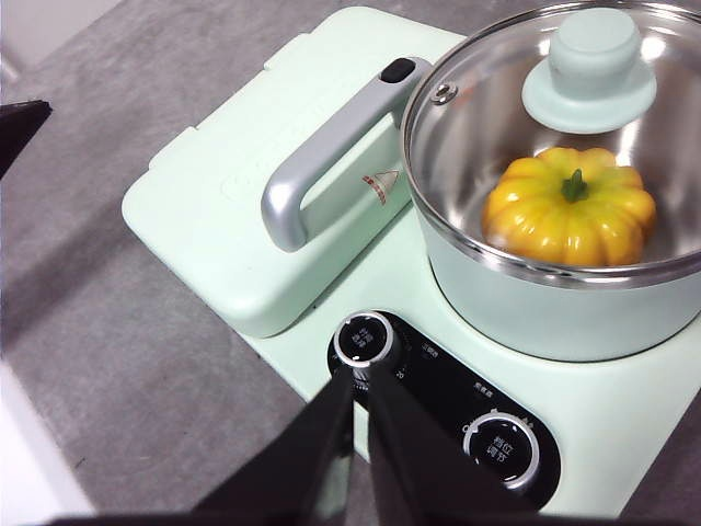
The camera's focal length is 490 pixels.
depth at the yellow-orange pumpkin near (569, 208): 9 inches
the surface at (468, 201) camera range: 11 inches
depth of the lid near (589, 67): 7 inches
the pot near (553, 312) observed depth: 8 inches
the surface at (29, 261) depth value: 19 inches
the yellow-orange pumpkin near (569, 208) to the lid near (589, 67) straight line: 3 inches
